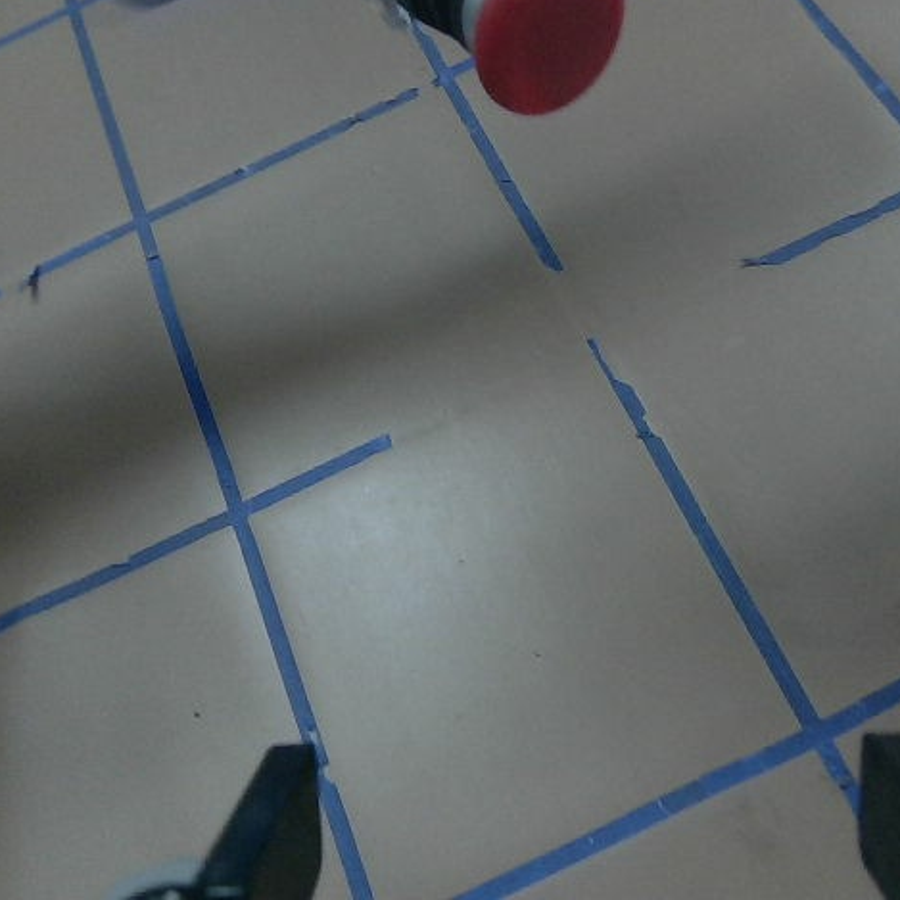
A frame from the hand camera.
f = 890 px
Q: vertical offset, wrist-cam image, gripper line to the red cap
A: up by 0.161 m
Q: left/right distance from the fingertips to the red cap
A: left by 0.005 m
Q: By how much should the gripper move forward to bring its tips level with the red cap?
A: approximately 0.105 m
